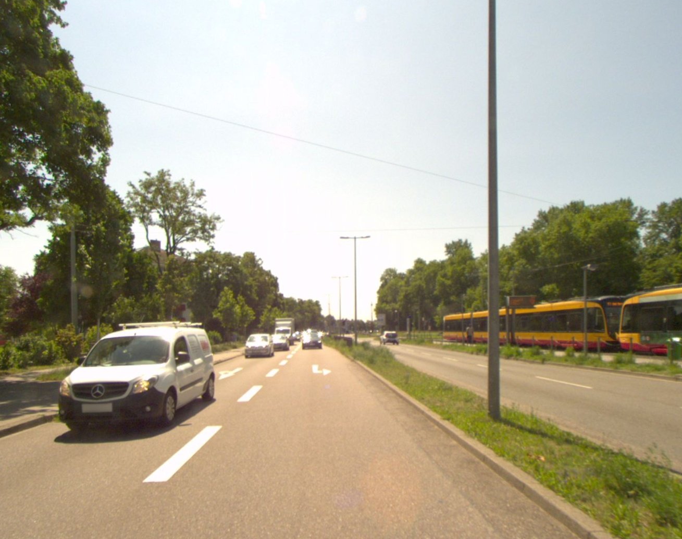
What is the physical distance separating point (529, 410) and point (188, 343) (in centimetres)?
713

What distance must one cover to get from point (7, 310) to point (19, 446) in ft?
47.9

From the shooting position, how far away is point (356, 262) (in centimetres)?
3682

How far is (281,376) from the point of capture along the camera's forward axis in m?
17.3

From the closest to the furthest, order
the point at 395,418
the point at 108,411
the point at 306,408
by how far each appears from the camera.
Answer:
1. the point at 108,411
2. the point at 395,418
3. the point at 306,408

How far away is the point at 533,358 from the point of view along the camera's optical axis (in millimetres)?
23137

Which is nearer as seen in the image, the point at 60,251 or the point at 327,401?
the point at 327,401

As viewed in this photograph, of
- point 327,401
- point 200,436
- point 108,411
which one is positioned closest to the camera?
point 108,411

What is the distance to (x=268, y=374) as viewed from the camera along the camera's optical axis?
1834cm

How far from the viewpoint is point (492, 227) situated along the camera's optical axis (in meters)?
7.17

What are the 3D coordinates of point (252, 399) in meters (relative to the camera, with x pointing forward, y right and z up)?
(11.47, -2.26, -3.27)

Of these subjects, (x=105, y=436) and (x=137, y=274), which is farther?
(x=137, y=274)

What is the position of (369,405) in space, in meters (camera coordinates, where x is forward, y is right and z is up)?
(9.94, 0.57, -2.94)

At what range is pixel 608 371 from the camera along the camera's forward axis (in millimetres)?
17077

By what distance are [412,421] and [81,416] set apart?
541 cm

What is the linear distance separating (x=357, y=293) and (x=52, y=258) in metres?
23.8

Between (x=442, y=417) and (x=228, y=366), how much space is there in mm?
17012

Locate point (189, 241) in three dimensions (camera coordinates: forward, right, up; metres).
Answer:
(40.82, -13.14, 2.31)

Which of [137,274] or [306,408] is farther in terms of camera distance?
[137,274]

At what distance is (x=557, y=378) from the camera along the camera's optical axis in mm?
15539

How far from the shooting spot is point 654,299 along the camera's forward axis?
2444 centimetres

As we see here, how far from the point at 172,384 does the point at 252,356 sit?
23264 millimetres

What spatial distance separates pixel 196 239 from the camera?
40654 mm
